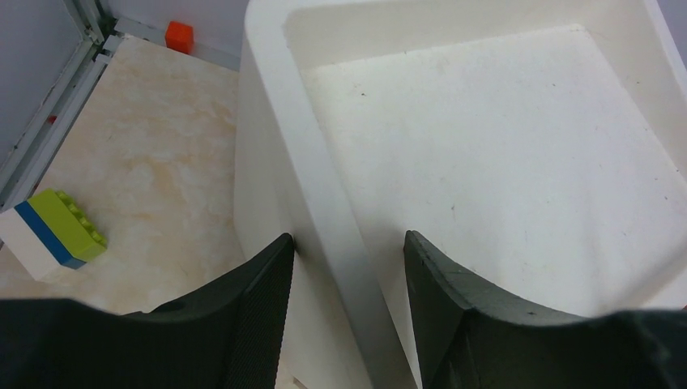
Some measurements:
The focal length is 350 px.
Operator: Tell me how far into the scene the green-and-blue block at (53, 235) sits, measured from the camera. Tell me briefly.
Robot: Maybe 29.0 centimeters.
Operator: How far do you reckon the orange block at (180, 36) is from the spot at (63, 283)? Tell me briefly.
Robot: Close to 29.2 centimeters.
Operator: in the picture how much farther away the orange block at (180, 36) is than the spot at (475, 269)
Tell me briefly.
Robot: I'd say 24.8 centimeters.
Operator: Could you tell me how far apart the green-and-blue block at (53, 235) and the spot at (310, 304) really are? Tell me briefly.
Robot: Approximately 27.0 centimeters.
Operator: What is the distance between the camera and the spot at (310, 304)? Tell me briefly.
Robot: 15.2 centimeters.
